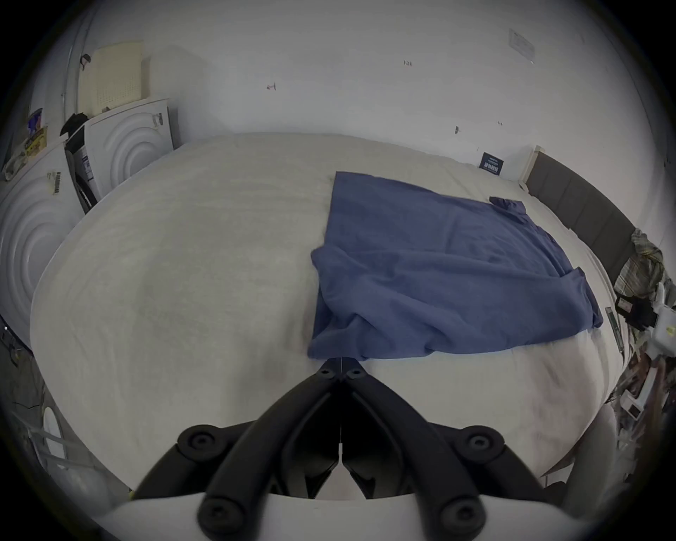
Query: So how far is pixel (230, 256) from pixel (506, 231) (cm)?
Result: 51.0
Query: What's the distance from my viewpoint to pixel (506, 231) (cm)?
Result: 33.3
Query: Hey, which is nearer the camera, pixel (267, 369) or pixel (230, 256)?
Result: pixel (267, 369)
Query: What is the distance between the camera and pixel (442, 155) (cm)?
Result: 88.5
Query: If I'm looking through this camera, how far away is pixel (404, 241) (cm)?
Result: 25.3
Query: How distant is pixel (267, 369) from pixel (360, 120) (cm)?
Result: 106.7
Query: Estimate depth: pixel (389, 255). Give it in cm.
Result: 22.5
